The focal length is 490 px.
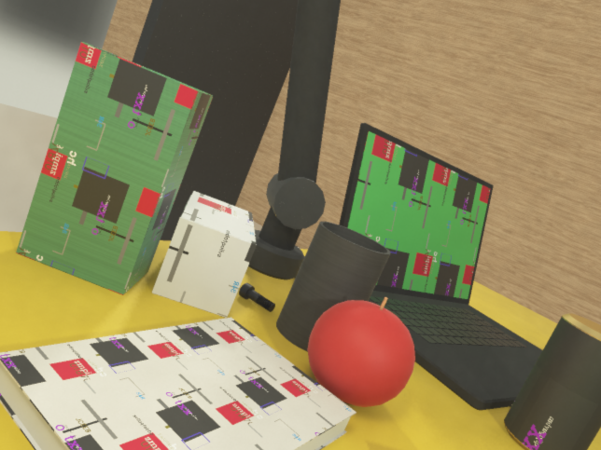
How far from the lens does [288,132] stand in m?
0.59

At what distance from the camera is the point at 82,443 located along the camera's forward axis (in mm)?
215

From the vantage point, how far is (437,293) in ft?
2.64

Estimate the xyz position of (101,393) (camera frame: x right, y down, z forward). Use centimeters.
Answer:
(-10.3, 8.7, 25.0)

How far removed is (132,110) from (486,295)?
952mm

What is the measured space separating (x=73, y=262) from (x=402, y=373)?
0.898 feet

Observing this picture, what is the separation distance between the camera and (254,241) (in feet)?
1.42

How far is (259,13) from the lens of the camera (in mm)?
2101

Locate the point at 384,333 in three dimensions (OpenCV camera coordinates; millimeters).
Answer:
(61, 79, 358)

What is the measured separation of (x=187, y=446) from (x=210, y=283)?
20.1cm

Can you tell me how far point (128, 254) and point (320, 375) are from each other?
0.18 m

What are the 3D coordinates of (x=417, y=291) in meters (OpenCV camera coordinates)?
(0.182, 0.103, 0.769)

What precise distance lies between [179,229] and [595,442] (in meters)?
0.48

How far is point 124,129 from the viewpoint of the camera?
375 millimetres

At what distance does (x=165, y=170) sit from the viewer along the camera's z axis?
381 mm

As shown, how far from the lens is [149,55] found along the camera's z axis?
1.79 metres

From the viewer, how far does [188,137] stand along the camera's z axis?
405mm
